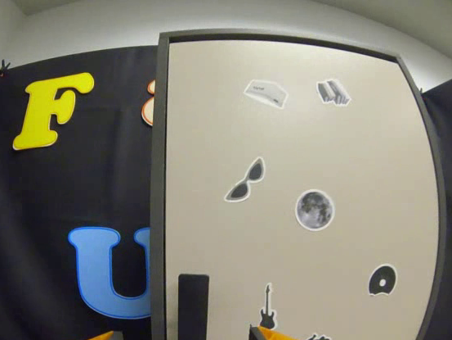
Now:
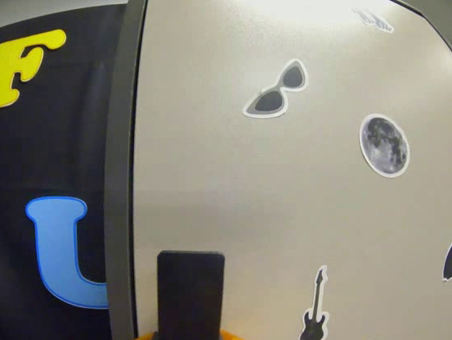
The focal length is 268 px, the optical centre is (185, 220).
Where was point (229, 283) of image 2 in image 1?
[211, 292]
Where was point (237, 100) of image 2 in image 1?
[221, 190]
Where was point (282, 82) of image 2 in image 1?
[248, 176]
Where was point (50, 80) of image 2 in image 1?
[82, 122]
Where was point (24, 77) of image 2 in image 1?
[60, 119]
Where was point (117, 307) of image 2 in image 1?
[156, 305]
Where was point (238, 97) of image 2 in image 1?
[221, 189]
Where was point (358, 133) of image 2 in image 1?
[294, 205]
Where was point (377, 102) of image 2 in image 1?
[313, 179]
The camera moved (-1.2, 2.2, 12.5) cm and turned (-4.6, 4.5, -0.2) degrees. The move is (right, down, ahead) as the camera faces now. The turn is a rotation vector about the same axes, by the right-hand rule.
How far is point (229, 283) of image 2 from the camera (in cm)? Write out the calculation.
Match in image 1: (211, 292)
Lens distortion: too large to triangulate
Depth ≈ 13.7 cm
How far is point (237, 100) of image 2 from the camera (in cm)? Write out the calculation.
Match in image 1: (221, 190)
Lens distortion: too large to triangulate
Depth ≈ 13.0 cm
